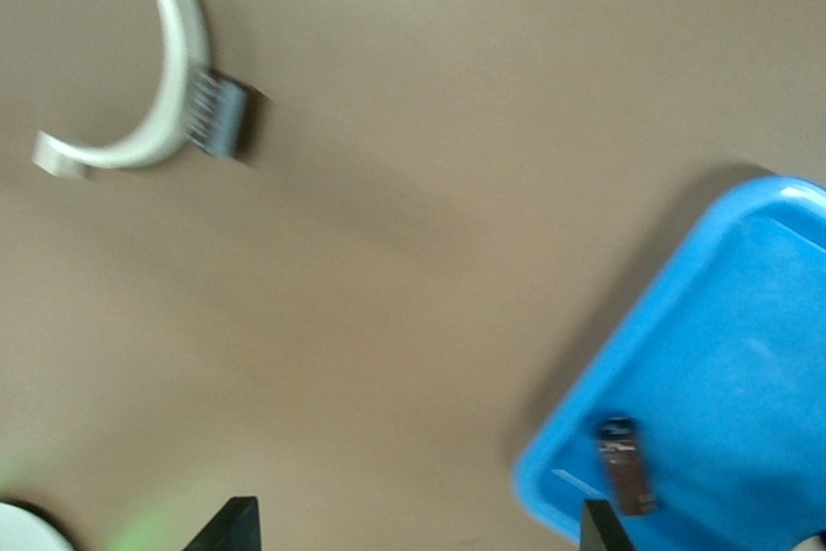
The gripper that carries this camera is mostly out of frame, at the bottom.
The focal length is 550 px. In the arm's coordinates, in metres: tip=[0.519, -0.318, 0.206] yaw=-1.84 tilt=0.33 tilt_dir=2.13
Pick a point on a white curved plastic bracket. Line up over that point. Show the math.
White curved plastic bracket: pixel (160, 134)
Where the gripper would land: (510, 312)
Offset right in the picture ≈ -0.230 m
Offset up in the picture ≈ 0.118 m
Picture right, in the arm's axes = (cos(yaw), sin(yaw)) = (cos(-1.84), sin(-1.84)) = (-0.266, -0.964)
Picture up, in the arm's axes = (-sin(yaw), cos(yaw)) = (0.964, -0.266)
Move = offset right × picture right + offset up × picture up = -0.230 × (-0.266, -0.964) + 0.118 × (0.964, -0.266) = (0.175, 0.190) m
New position = tip + move = (0.519, -0.318) + (0.175, 0.190) = (0.694, -0.128) m
Distance to move = √(0.175² + 0.190²) = 0.258 m
Lined up before moving (within 0.02 m)? 0.258 ≥ 0.02, so no
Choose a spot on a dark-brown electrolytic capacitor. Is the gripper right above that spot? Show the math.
Dark-brown electrolytic capacitor: pixel (620, 442)
Where the gripper would land: (510, 312)
Offset right in the picture ≈ 0.073 m
Offset up in the picture ≈ -0.074 m
Picture right, in the arm's axes = (cos(yaw), sin(yaw)) = (cos(-1.84), sin(-1.84)) = (-0.266, -0.964)
Picture up, in the arm's axes = (-sin(yaw), cos(yaw)) = (0.964, -0.266)
Move = offset right × picture right + offset up × picture up = 0.073 × (-0.266, -0.964) + (-0.074) × (0.964, -0.266) = (-0.091, -0.051) m
New position = tip + move = (0.519, -0.318) + (-0.091, -0.051) = (0.428, -0.369) m
Distance to move = √((-0.091)² + (-0.051)²) = 0.104 m
Lined up (within 0.02 m)? 0.104 ≥ 0.02, so no
